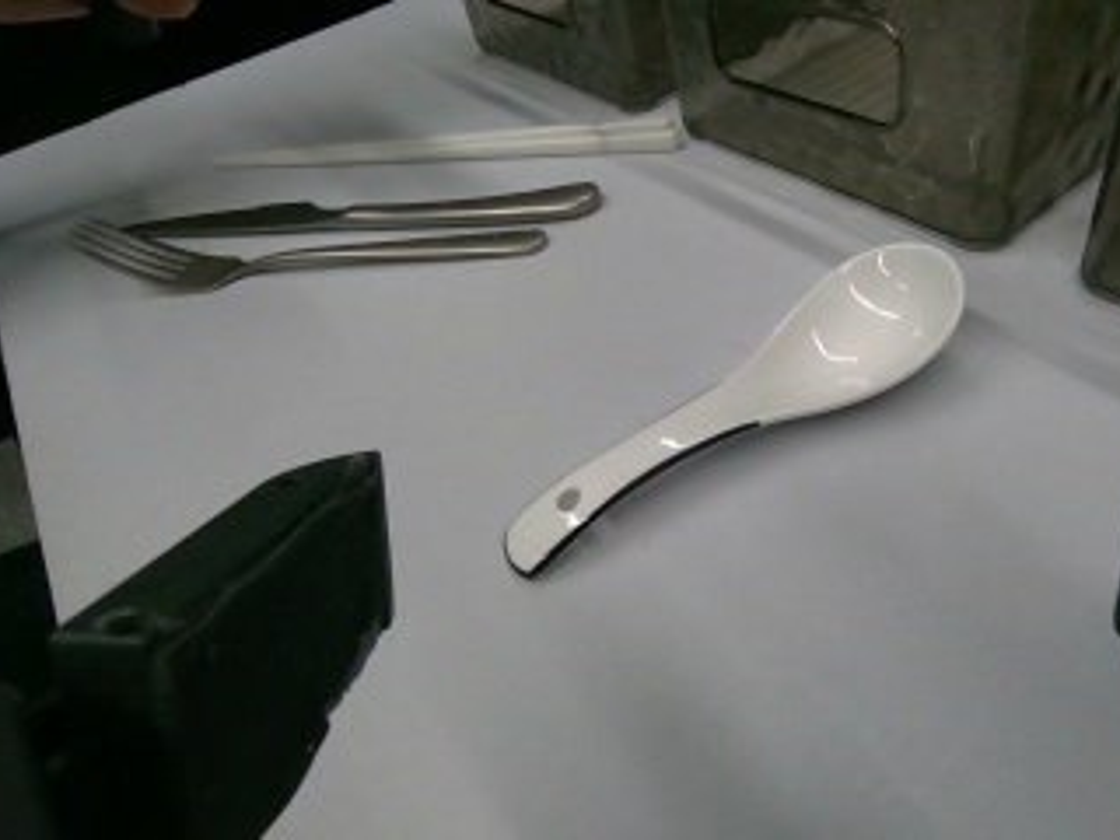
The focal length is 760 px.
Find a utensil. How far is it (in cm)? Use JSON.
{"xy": [628, 134], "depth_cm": 32.4}
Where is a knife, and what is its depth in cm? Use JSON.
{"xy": [558, 201], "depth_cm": 29.0}
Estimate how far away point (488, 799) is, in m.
0.148
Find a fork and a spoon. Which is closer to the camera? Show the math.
Fork: pixel (183, 271), depth ≈ 30.8 cm
Spoon: pixel (862, 330), depth ≈ 20.4 cm
Compare the depths: 20.4 < 30.8
Closer to the camera: spoon
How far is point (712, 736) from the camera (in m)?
0.148
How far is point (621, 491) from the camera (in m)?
0.180
